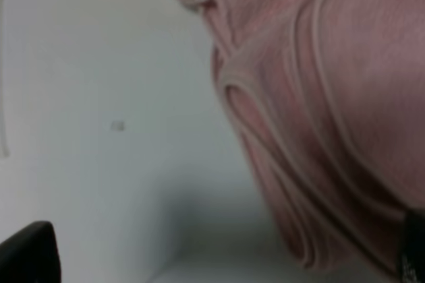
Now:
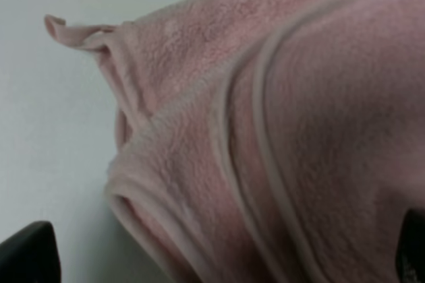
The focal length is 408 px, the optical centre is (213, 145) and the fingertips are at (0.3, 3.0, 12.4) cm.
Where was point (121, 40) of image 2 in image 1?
out of view
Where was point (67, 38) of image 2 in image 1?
out of view
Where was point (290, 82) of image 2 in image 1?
[335, 16]
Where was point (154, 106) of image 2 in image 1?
[240, 41]
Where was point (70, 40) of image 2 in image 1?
out of view
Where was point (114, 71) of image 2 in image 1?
[211, 20]
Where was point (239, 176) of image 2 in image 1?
[302, 80]
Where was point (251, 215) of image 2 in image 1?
[309, 108]
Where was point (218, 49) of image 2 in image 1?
[281, 3]
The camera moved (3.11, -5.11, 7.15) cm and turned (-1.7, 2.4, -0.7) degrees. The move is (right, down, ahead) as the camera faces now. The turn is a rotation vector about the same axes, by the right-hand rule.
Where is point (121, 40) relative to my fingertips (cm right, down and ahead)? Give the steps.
In image 1: out of view, so can't triangulate
Depth by eye ≈ 15.2 cm
Right of the camera = (x - centre x) · depth / focal length = (121 - 213) · 15.2 / 408 = -3.4 cm
Down from the camera = (y - centre y) · depth / focal length = (40 - 145) · 15.2 / 408 = -3.9 cm
Offset = (right, down, depth) - fingertips = (-3.4, -3.9, 15.2) - (0.3, 3.0, 12.4) = (-3.7, -6.9, 2.8) cm
If I closed now, would that point be between the fingertips? no
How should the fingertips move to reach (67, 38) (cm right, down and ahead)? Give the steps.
In image 1: out of view, so can't triangulate
Depth by eye ≈ 16.2 cm
Right of the camera = (x - centre x) · depth / focal length = (67 - 213) · 16.2 / 408 = -5.8 cm
Down from the camera = (y - centre y) · depth / focal length = (38 - 145) · 16.2 / 408 = -4.2 cm
Offset = (right, down, depth) - fingertips = (-5.8, -4.2, 16.2) - (0.3, 3.0, 12.4) = (-6.1, -7.2, 3.8) cm
If I closed now, would that point be between the fingertips? no
